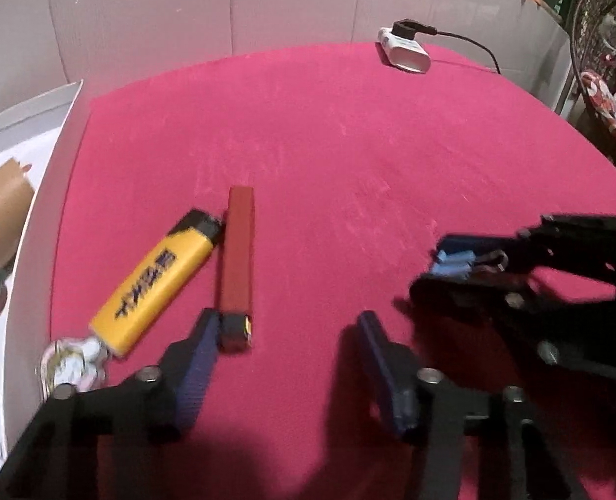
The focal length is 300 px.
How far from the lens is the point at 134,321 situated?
0.354 ft

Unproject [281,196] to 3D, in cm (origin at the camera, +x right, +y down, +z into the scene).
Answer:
(-1.5, -3.0, 17.1)

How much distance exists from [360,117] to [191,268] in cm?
18.6

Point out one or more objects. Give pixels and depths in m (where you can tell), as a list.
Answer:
- tabletop (341, 144): 0.207 m
- red stick (237, 262): 0.123 m
- white power adapter (404, 51): 0.309 m
- keychain charm (71, 362): 0.088 m
- yellow lighter (153, 286): 0.117 m
- white tray (59, 129)

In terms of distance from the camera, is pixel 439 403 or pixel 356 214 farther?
pixel 356 214

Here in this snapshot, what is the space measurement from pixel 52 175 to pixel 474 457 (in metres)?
0.26

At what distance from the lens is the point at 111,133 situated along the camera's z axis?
200 millimetres

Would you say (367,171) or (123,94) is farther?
(123,94)

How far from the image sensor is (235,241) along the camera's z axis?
12.9cm

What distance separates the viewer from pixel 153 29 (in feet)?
0.74

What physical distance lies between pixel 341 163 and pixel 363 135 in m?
0.04

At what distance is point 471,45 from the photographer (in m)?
0.53

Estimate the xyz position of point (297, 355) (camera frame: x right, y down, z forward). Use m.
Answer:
(-0.004, 0.043, 0.120)

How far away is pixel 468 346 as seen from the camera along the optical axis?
0.13 metres

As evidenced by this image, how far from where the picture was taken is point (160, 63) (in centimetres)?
26.2

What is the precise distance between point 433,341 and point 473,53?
770 mm

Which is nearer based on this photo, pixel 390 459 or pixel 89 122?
pixel 390 459

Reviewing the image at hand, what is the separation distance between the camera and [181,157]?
0.18 meters
